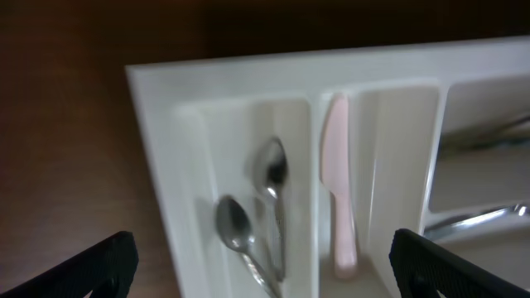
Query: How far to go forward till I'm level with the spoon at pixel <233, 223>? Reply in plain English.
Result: The spoon at pixel <233, 223> is 96 mm ahead.
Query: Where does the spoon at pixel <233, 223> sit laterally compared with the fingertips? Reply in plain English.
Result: 26 mm to the left, roughly.
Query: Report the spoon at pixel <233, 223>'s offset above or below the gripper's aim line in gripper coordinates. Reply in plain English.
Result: Move the gripper 75 mm down.
